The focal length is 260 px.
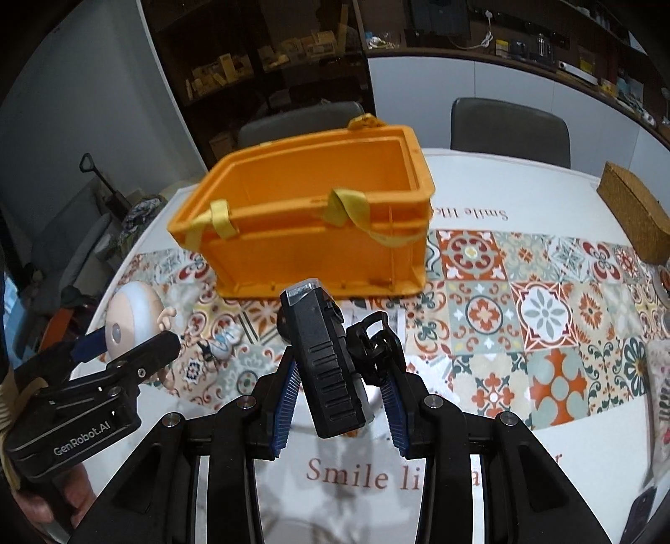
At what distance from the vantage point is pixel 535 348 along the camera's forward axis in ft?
0.761

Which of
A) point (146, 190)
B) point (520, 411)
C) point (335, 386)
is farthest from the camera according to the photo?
point (146, 190)

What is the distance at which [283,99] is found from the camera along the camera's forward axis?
1.172 metres

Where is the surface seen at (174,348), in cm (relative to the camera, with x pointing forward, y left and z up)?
(13.2, 10.0, -3.7)

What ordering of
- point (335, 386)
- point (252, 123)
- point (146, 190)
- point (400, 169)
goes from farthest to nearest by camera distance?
point (146, 190) → point (252, 123) → point (400, 169) → point (335, 386)

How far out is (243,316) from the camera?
1.107ft

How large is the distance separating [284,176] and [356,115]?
13.87 inches

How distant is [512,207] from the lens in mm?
375

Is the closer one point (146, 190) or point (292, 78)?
point (292, 78)

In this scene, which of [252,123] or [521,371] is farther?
[252,123]

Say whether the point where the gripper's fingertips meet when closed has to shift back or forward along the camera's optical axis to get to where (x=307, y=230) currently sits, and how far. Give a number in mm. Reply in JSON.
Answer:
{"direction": "forward", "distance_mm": 106}

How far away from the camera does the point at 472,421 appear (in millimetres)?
67

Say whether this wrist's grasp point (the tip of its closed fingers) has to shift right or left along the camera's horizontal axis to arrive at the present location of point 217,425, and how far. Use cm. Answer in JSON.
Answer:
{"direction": "left", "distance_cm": 3.7}

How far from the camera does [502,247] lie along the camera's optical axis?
1.070 feet

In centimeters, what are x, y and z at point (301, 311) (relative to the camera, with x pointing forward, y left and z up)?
(11.3, 1.6, -1.0)

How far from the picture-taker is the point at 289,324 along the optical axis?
0.112 metres

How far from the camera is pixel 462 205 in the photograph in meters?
0.394

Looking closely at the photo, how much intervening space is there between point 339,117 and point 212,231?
1.701 ft

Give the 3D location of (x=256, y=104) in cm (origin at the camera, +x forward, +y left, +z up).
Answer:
(126.0, 51.9, 115.2)

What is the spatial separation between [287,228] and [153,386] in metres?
0.307

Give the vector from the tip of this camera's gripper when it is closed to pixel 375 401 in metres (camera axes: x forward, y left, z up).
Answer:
(0.110, -0.036, -0.077)

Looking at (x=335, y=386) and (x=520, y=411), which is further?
(x=520, y=411)

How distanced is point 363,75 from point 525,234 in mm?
1341

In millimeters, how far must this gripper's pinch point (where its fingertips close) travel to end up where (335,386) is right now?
32

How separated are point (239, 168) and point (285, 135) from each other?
335 millimetres

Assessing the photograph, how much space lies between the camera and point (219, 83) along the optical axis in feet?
2.547

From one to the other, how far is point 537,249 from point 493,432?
0.376 meters
